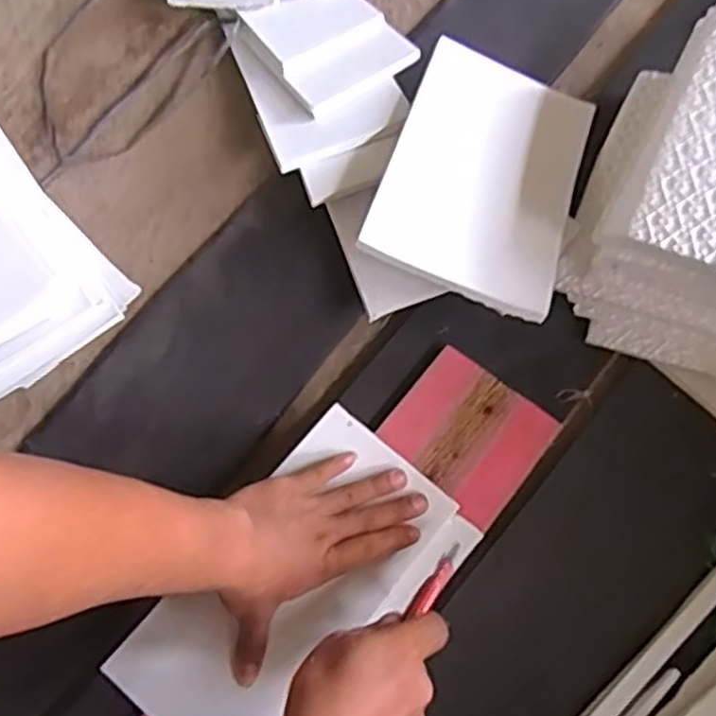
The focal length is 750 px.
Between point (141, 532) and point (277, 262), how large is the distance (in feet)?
1.179

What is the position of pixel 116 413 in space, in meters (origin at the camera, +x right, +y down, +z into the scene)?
(-0.219, 0.050, 0.691)

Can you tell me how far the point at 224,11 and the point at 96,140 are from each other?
0.633 feet

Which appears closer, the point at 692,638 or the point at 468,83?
the point at 692,638

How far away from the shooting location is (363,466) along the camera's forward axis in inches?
25.09

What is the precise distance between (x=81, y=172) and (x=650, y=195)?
1.828 feet

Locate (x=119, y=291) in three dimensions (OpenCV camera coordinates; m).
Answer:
(-0.224, -0.063, 0.708)

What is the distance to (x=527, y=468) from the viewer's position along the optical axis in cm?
65.9

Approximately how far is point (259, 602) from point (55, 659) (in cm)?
20.1

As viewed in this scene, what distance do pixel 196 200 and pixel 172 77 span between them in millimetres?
153

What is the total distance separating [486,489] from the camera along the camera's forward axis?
654 mm

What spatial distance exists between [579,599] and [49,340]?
0.502 meters

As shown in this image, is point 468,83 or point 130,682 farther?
point 468,83

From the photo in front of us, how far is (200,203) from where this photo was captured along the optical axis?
755 millimetres

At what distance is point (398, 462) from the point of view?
2.098 feet

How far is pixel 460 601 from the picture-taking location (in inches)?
25.21

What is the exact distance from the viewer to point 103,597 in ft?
1.351

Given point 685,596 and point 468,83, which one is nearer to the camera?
point 685,596

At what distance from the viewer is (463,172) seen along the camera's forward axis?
68.4 centimetres

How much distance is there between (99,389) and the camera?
2.292ft

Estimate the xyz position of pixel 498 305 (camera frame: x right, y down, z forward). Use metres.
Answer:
(0.119, -0.045, 0.632)
